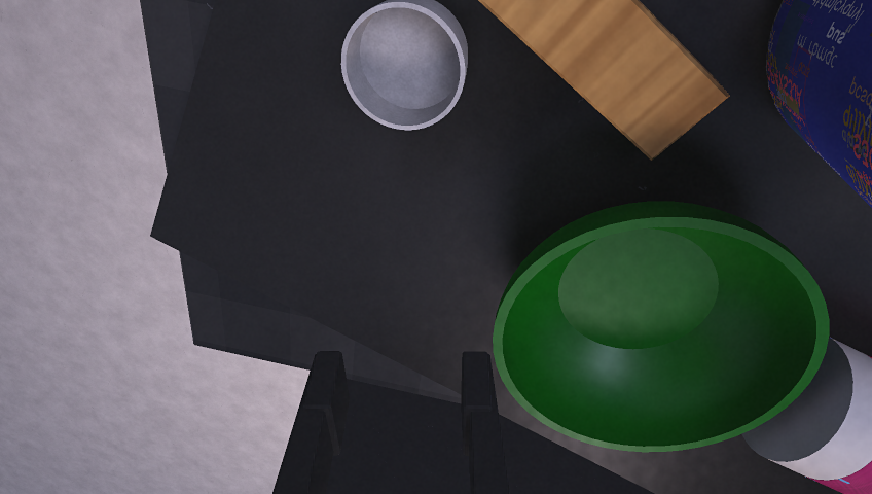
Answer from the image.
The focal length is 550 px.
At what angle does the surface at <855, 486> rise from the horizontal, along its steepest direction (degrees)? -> 19
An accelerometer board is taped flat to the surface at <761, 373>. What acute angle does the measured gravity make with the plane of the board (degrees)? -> 21
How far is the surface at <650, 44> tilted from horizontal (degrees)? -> 0
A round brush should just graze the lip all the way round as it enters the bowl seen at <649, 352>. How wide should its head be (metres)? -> 0.09
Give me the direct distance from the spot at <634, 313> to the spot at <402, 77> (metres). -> 0.11
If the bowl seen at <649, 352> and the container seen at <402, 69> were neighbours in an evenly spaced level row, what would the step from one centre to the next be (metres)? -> 0.11
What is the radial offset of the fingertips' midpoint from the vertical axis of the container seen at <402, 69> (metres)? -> 0.06
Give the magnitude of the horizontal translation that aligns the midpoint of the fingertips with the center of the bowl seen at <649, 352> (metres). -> 0.07
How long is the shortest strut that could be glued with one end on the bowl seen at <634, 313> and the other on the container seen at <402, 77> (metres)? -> 0.05
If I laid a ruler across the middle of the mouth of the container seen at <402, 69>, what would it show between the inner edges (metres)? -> 0.03
